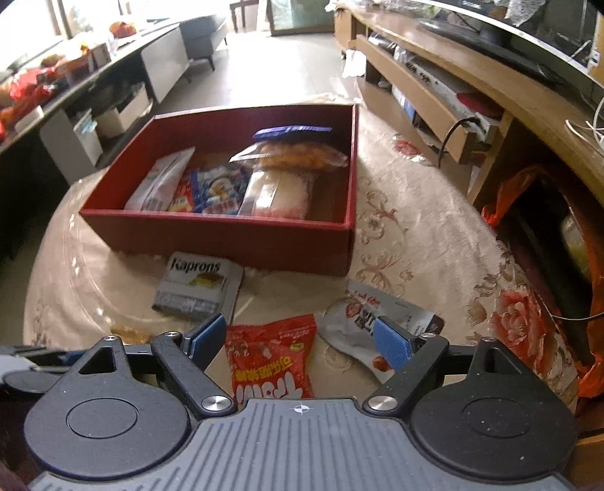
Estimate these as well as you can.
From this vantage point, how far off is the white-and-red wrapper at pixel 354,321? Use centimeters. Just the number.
20.2

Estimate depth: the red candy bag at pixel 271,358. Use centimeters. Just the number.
18.8

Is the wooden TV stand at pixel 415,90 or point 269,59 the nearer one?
wooden TV stand at pixel 415,90

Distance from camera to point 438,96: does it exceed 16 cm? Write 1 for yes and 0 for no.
1

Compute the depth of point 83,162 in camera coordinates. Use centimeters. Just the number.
52.5

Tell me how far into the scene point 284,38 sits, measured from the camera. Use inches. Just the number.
72.6

